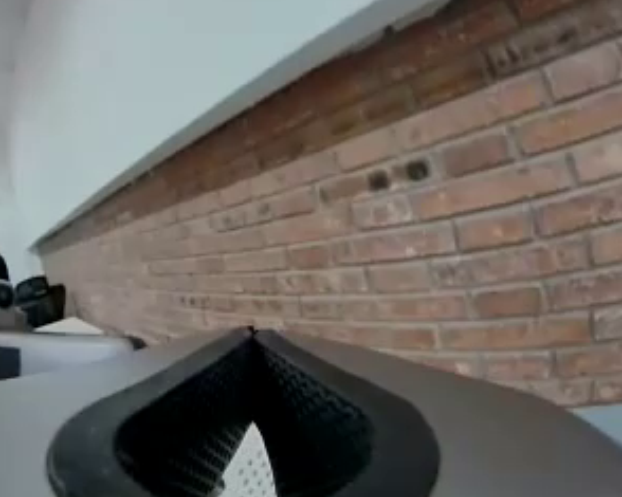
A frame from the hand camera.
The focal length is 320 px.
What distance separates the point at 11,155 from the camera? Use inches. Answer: 100.1in
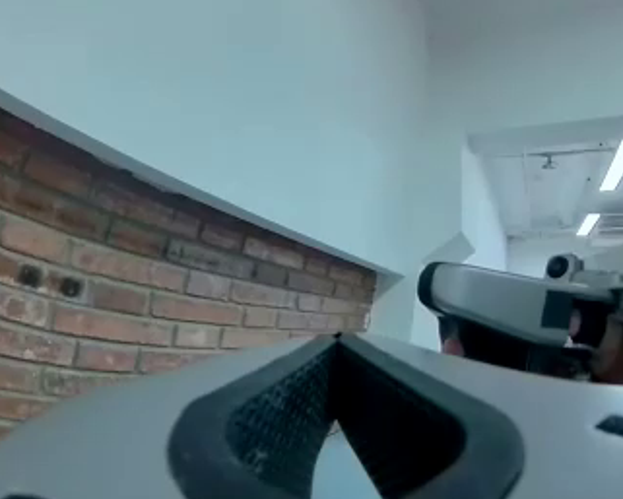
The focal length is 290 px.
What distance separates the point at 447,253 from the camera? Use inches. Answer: 48.1in
